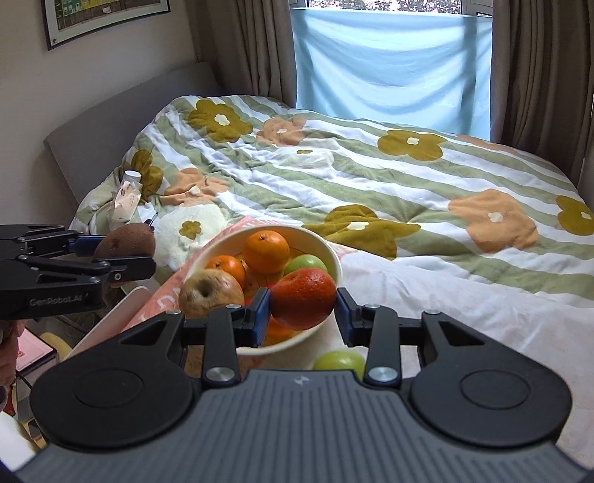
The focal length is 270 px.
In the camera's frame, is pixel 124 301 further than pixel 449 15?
No

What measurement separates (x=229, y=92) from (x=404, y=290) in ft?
5.448

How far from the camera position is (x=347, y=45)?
1256mm

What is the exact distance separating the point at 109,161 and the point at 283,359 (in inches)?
48.00

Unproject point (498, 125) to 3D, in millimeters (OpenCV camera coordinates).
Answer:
(983, -510, 1044)

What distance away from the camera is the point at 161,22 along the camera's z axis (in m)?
1.117

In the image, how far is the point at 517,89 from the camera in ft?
2.831

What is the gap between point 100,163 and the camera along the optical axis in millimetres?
986

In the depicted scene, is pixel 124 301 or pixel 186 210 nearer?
pixel 124 301

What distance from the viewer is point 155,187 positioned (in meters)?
0.950

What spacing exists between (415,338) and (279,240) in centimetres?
27.3

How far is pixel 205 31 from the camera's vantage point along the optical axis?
1.328 metres

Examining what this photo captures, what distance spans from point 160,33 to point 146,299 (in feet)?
5.189

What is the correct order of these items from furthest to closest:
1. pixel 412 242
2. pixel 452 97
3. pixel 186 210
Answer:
pixel 452 97, pixel 186 210, pixel 412 242

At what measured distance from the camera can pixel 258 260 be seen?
345 millimetres

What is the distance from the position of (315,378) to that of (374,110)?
1594 millimetres

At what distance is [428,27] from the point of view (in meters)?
0.998

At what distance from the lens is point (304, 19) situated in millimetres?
1233

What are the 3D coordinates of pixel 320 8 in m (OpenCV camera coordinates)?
(0.115, -1.207, 1.163)

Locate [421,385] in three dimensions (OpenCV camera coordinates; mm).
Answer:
(26, 34, 49)

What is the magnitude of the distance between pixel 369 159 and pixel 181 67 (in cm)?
129.1

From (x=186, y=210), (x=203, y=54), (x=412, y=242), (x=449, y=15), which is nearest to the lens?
(x=412, y=242)

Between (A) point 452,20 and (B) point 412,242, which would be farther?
(A) point 452,20
